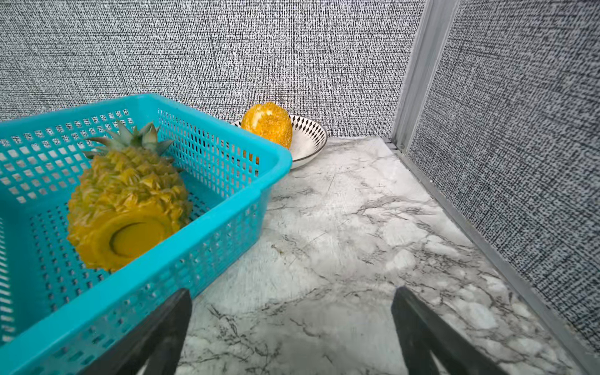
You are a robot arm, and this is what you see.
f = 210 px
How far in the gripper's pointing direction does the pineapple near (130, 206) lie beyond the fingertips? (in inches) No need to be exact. ~3 inches
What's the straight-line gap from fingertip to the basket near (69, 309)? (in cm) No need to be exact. ~10 centimeters
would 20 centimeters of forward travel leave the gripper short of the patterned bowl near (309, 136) yes
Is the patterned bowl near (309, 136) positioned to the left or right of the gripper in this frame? right
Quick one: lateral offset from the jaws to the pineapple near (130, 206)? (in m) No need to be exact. left by 0.13 meters
